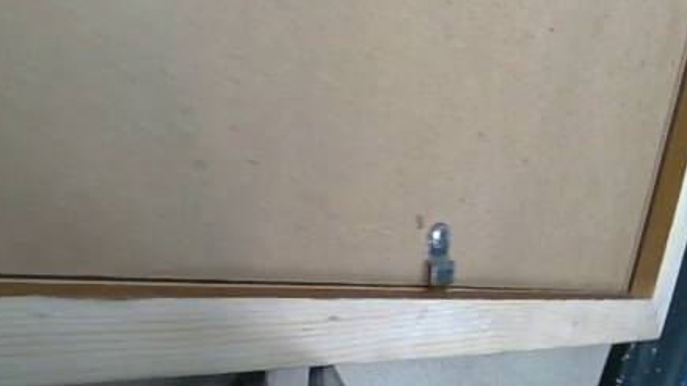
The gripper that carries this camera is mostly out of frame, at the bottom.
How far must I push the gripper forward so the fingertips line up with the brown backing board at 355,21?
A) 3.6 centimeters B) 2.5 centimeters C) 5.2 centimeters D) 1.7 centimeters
C
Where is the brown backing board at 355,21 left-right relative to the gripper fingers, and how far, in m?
right: 0.014 meters
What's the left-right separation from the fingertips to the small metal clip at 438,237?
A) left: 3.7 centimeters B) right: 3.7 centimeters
B
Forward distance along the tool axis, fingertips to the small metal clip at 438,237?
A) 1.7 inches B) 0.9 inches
A
